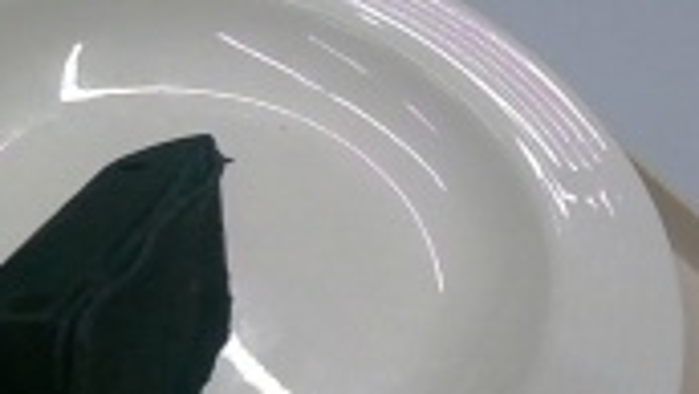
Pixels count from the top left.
1. what is distance of pixel (x=664, y=91) to the camera
13.1 inches.
2. Depth-wise, which is further back, pixel (x=140, y=318) or pixel (x=583, y=50)?
Pixel (x=583, y=50).
3. Check which of pixel (x=34, y=335) and pixel (x=205, y=188) is farther from the camera.
Pixel (x=205, y=188).
4. Do you think pixel (x=103, y=148) or pixel (x=42, y=245) is closer to the camera?
Pixel (x=42, y=245).
5. Straight-line distance, pixel (x=42, y=245) to pixel (x=103, y=148)?
6.3 inches.
6. How much distance lies between pixel (x=140, y=318) and pixel (x=34, y=335), point to point?
0.4 inches.
